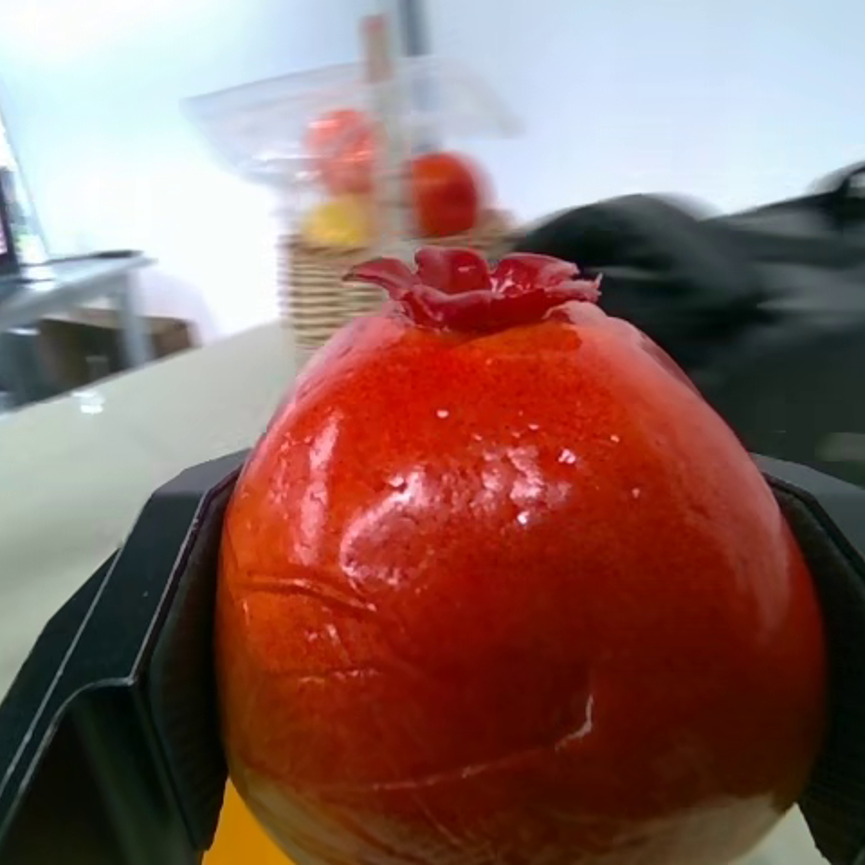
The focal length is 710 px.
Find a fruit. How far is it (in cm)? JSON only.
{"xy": [519, 635], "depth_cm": 5.8}
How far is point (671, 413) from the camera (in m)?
0.066
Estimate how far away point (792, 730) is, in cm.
6.2
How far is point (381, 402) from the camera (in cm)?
6.7
